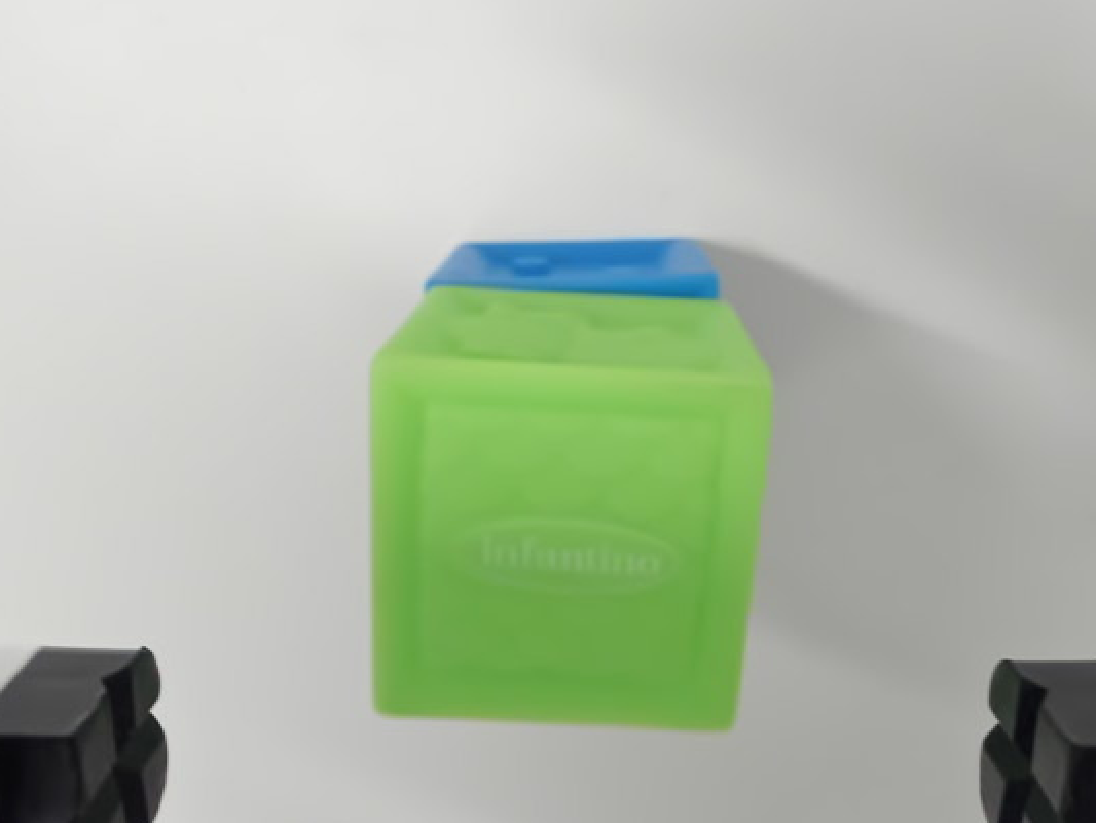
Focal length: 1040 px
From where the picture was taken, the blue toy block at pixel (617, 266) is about 21 cm away.
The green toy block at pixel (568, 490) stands 11 cm high.
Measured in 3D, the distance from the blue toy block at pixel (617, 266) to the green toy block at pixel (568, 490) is 8 cm.
